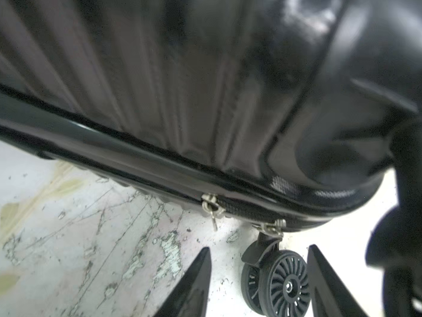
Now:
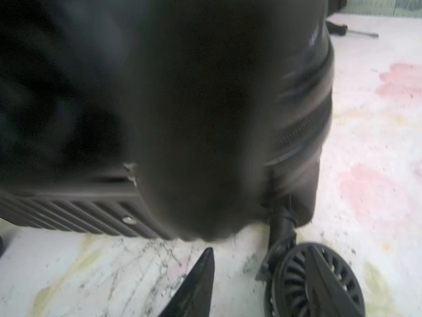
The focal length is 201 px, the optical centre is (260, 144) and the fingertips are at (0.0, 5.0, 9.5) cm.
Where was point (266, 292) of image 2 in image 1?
[250, 271]
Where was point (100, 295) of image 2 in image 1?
[85, 227]
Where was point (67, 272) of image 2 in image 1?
[40, 193]
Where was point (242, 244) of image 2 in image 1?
[228, 221]
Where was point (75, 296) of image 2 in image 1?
[55, 222]
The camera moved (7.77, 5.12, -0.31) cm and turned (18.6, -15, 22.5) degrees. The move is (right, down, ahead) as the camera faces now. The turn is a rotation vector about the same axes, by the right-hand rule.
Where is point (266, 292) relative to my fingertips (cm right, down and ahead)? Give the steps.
Match in image 1: (250, 271)
Lens distortion: small
Without the rotation = (250, 271) rotated by (-18.6, 15, -22.5) degrees = (396, 383)
Disparity in x = 396 − 266 = 130 px
Pixels from centre = 396 − 260 = 136 px
Depth = (focal length × move right − pixels from centre × move ahead) ÷ disparity = (201 × 7.77 − 136 × (-0.31)) ÷ 130 = (1561.77 − (-42.16)) ÷ 130 = 1603.93 ÷ 130 = 12.3 cm
Right of the camera ≈ 0.4 cm
Down from the camera ≈ 8.5 cm
From the fingertips = (right, down, depth) − fingertips = (0.4, 8.5, 12.3) − (0.0, 5.0, 9.5) = (0.4, 3.5, 2.8) cm
Is that point where the fingertips would close? no
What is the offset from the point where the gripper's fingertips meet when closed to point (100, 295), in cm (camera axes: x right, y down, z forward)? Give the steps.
Match in image 1: (85, 227)
Lens distortion: small
Without the rotation = (85, 227) rotated by (-18.6, 15, -22.5) degrees = (189, 355)
Disparity in x = 189 − 100 = 89 px
Pixels from centre = 189 − 260 = -71 px
Depth = (focal length × move right − pixels from centre × move ahead) ÷ disparity = (201 × 7.77 − (-71) × (-0.31)) ÷ 89 = (1561.77 − 22.01) ÷ 89 = 1539.76 ÷ 89 = 17.3 cm
Right of the camera ≈ -13.9 cm
Down from the camera ≈ 12.2 cm
From the fingertips = (right, down, depth) − fingertips = (-13.9, 12.2, 17.3) − (0.0, 5.0, 9.5) = (-13.9, 7.2, 7.8) cm
Is that point where the fingertips would close? no
